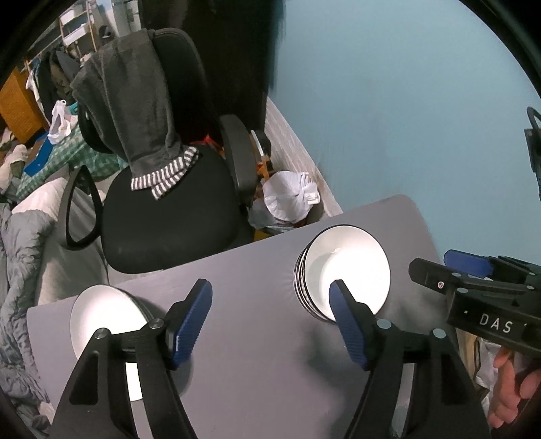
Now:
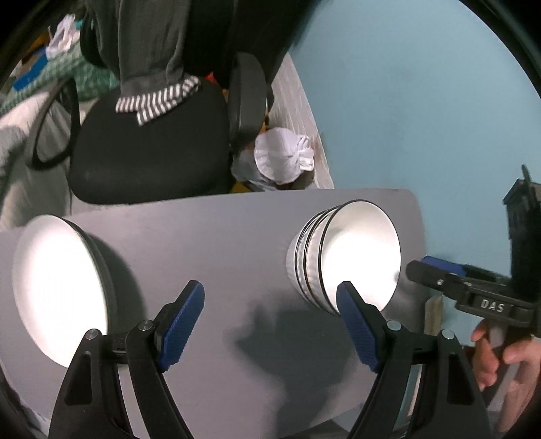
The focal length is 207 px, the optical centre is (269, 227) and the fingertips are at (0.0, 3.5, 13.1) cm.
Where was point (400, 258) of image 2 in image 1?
[386, 265]
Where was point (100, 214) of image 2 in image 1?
[140, 281]
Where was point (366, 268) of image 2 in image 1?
[362, 278]
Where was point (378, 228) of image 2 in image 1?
[360, 243]
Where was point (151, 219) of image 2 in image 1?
[181, 278]
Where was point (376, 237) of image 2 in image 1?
[363, 252]
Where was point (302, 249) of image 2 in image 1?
[300, 276]
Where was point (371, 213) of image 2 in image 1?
[351, 234]
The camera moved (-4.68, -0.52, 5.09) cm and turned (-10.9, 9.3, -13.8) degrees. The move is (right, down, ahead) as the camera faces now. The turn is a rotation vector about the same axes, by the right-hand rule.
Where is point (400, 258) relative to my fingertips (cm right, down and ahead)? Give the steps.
In image 1: (386, 265)
Lens distortion: too large to triangulate
Estimated depth ≈ 19.0 cm
Right of the camera ≈ 14.1 cm
Down from the camera ≈ 3.3 cm
From the fingertips = (right, down, depth) − fingertips = (14.1, 3.3, 19.0) − (0.0, 3.5, 13.1) = (14.1, -0.2, 5.9) cm
Would closing now pinch that exact spot? no
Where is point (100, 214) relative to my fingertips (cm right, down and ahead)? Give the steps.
In image 1: (140, 281)
Lens distortion: too large to triangulate
Estimated depth ≈ 19.1 cm
Right of the camera ≈ -20.7 cm
Down from the camera ≈ -1.6 cm
From the fingertips = (right, down, depth) − fingertips = (-20.7, -1.6, 19.1) − (0.0, 3.5, 13.1) = (-20.7, -5.1, 6.0) cm
Would closing now pinch that exact spot? no
